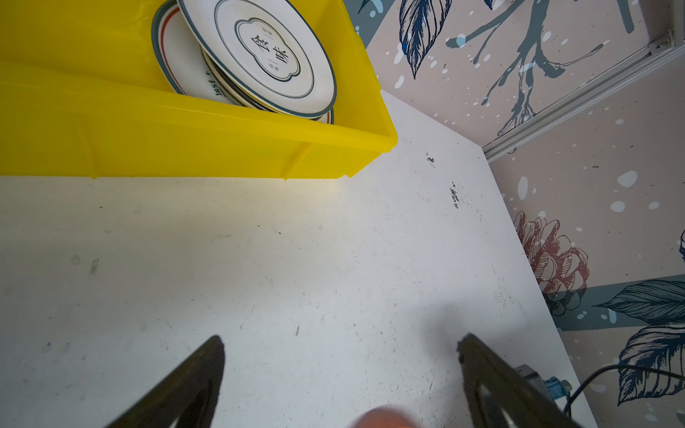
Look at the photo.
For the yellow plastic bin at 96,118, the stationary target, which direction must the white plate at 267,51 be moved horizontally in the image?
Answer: left
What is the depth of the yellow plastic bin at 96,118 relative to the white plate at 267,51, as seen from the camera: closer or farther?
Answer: closer
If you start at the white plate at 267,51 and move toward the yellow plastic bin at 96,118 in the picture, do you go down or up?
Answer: down
